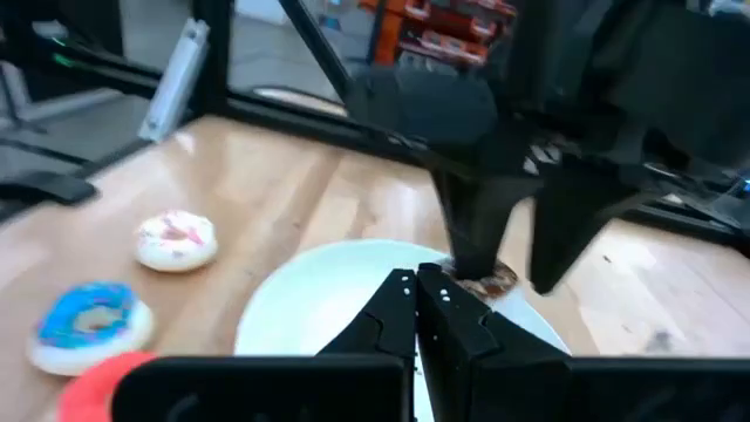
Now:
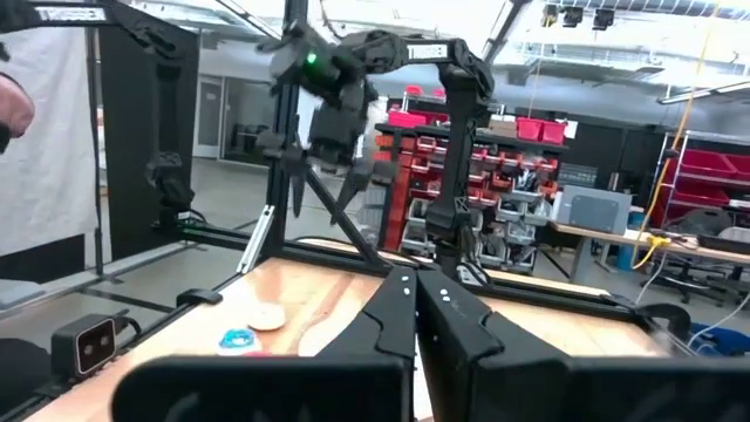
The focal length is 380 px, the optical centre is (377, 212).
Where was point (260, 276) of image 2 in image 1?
[188, 147]
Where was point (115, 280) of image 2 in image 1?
[38, 131]
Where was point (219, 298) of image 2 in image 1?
[90, 193]
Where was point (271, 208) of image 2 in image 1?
[199, 26]
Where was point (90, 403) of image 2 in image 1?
out of view
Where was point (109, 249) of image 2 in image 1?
[20, 84]
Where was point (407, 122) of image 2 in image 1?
out of view
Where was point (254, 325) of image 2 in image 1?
[151, 260]
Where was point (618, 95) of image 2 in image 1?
out of view
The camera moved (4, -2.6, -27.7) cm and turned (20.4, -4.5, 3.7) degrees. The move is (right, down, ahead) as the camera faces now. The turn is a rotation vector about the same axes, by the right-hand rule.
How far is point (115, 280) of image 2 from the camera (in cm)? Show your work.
Match in image 1: (38, 131)
Lens distortion: small
With the camera's turn undone = (38, 131) rotated by (-20.4, 4.5, -3.7) degrees = (89, 288)
Shift in x = 89 − 115 = -26 px
Pixels from centre = 89 − 377 = -288 px
Depth = (focal length × move right − pixels from centre × move ahead) / shift = (380 × 4 − (-288) × (-27.7)) / (-26) = (1520 − 7977.6) / (-26) = -6457.6 / (-26) = 248.4 cm
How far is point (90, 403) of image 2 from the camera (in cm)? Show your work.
Match in image 1: out of view, so can't triangulate
Depth ≈ 33.9 cm
